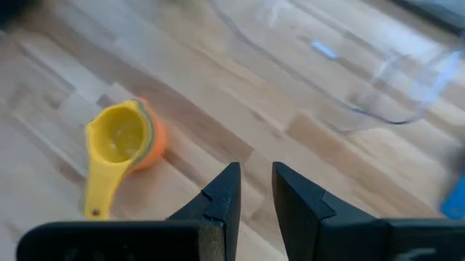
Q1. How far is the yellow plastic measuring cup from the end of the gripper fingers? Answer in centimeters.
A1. About 24.8 centimetres.

